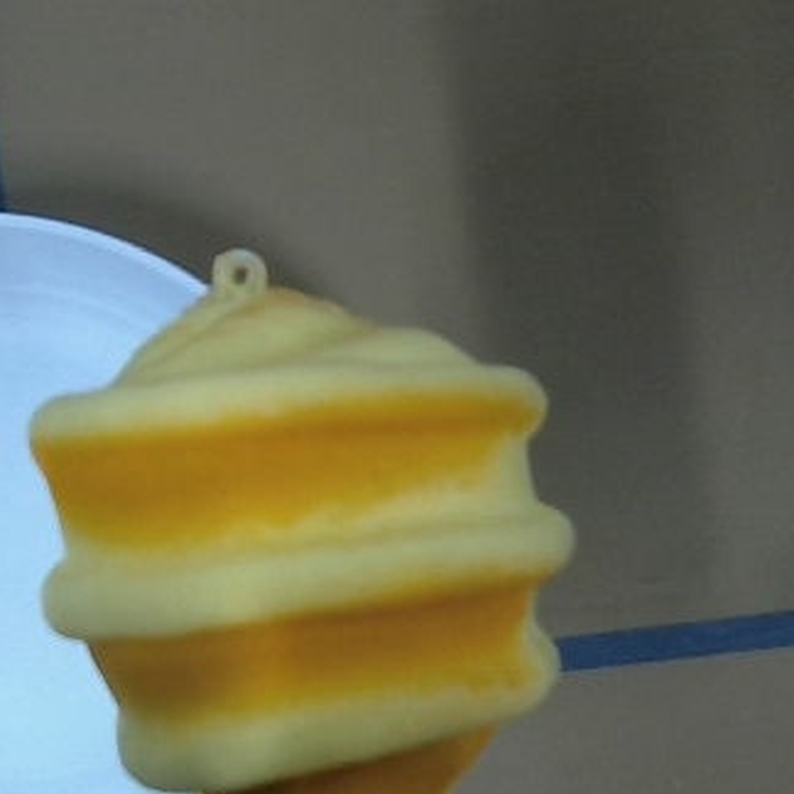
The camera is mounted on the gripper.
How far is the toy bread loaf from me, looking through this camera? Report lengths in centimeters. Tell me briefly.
Close to 11.7 cm.
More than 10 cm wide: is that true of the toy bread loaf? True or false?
False.
